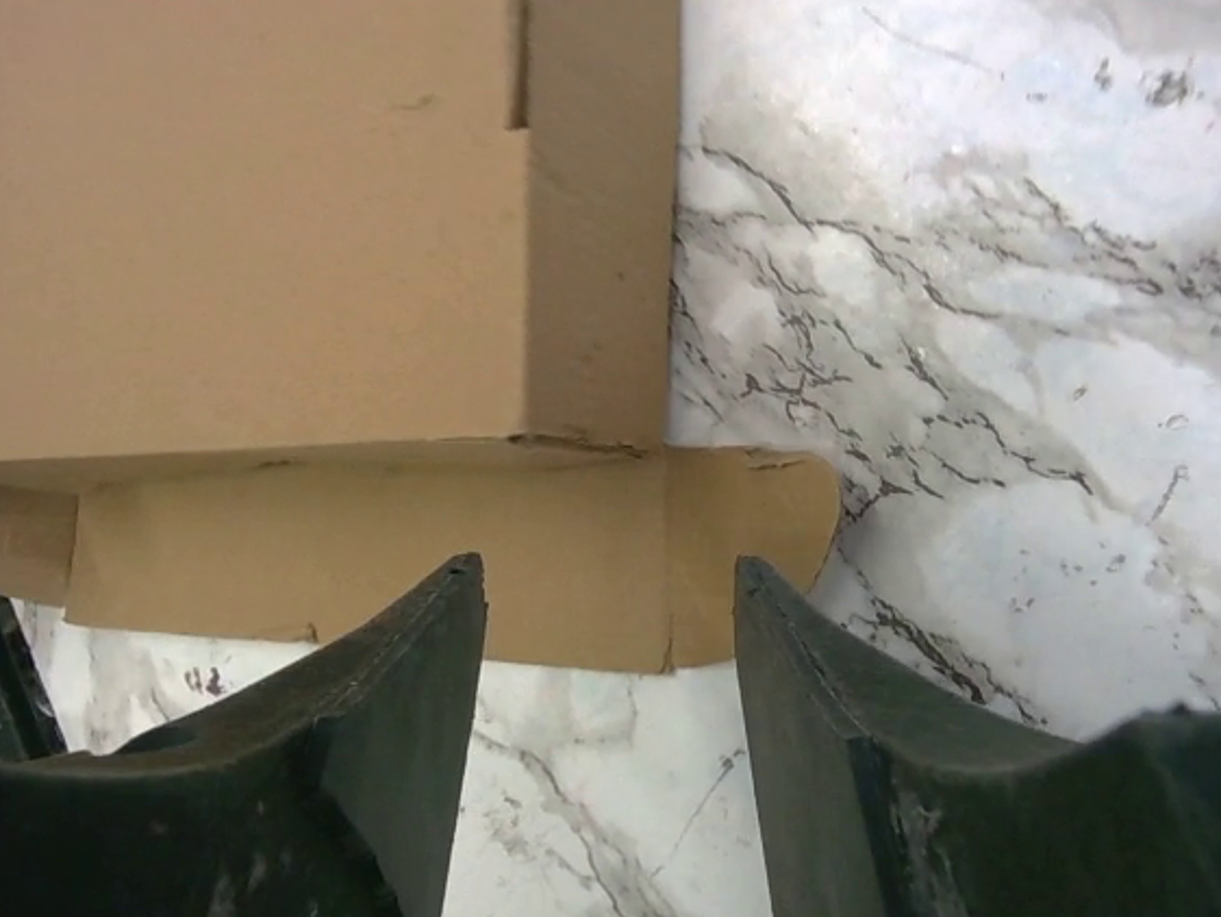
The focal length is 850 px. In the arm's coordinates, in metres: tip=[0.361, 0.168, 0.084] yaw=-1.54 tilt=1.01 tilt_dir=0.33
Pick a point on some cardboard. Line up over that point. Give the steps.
Cardboard: pixel (611, 557)
Going straight down, the gripper lands at: (741, 559)
Offset right in the image ≈ -0.036 m
Offset up in the image ≈ 0.000 m
Image right, in the arm's axes = (cos(yaw), sin(yaw)) = (cos(-1.54), sin(-1.54)) = (0.031, -1.000)
Image up, in the arm's axes = (-sin(yaw), cos(yaw)) = (1.000, 0.031)
Move = offset right × image right + offset up × image up = -0.036 × (0.031, -1.000) + 0.000 × (1.000, 0.031) = (-0.001, 0.036) m
Target = tip + move = (0.361, 0.168) + (-0.001, 0.036) = (0.360, 0.204) m
Length of the move = √((-0.001)² + 0.036²) = 0.036 m
Already lined up (within 0.02 m)? 0.036 ≥ 0.02, so no
